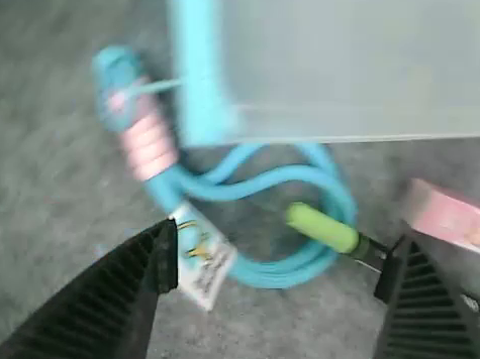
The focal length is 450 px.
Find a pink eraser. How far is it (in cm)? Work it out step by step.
Pixel: (438, 213)
Edge pixels: (461, 246), (478, 205)
Size in pixels = sqrt((478 - 461)^2 + (246 - 205)^2) = 44 px
Real size ≈ 1.7 cm
Distance from the camera = focal length * real size / size in pixels = 450 * 1.7 / 44 = 17.4 cm
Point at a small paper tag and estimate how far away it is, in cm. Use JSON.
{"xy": [206, 254], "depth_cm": 17.3}
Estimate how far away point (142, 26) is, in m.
0.149
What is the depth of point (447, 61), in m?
0.160
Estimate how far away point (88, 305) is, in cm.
9.4
